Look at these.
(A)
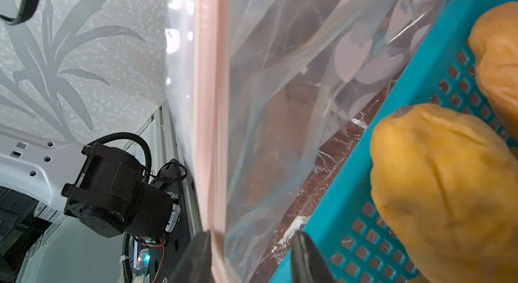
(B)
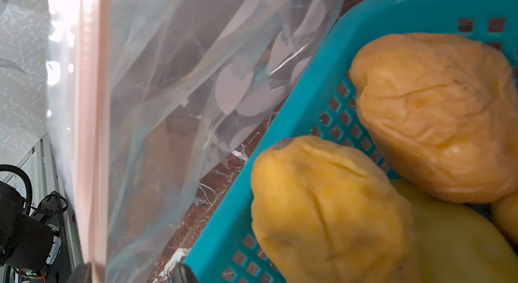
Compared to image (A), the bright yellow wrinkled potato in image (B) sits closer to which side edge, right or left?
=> left
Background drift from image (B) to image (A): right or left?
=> right
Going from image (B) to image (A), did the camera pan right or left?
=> left
